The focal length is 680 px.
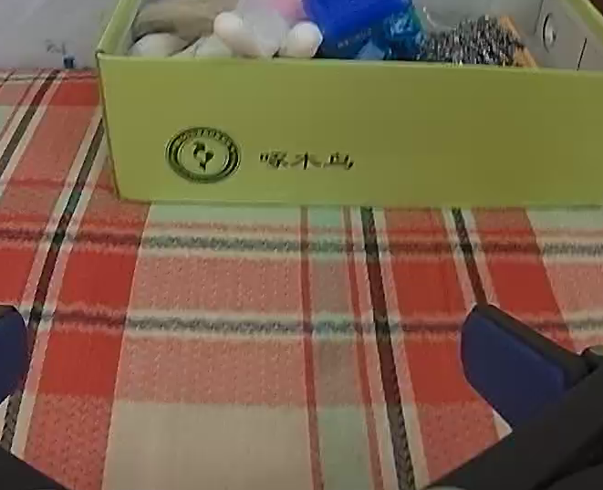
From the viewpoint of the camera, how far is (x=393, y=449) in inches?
10.19

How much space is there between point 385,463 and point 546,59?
12.32 inches

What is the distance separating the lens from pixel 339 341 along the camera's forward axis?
296mm

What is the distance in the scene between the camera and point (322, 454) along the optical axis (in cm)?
25.6

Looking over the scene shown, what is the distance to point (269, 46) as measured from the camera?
0.296 m

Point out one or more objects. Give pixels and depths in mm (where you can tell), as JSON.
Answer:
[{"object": "lime-green cardboard box", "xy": [380, 135], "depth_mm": 324}, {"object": "steel wool scrubber", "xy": [472, 41]}, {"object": "blue pack", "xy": [358, 7], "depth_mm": 336}]

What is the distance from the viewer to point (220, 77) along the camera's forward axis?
0.296 meters

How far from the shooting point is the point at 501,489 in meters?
0.069

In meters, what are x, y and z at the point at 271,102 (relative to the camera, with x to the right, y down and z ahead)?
(-0.014, -0.065, 0.308)

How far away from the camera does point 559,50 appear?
1.366ft

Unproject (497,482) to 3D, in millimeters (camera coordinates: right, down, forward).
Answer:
(22, 27, 70)

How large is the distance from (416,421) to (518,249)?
0.123 metres

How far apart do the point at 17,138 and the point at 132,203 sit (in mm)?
98

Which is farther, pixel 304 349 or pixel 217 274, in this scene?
pixel 217 274

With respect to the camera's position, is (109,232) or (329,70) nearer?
(329,70)

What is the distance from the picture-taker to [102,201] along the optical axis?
1.138 ft

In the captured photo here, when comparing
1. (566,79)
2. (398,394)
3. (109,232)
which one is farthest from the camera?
(109,232)

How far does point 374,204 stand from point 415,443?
0.141 m
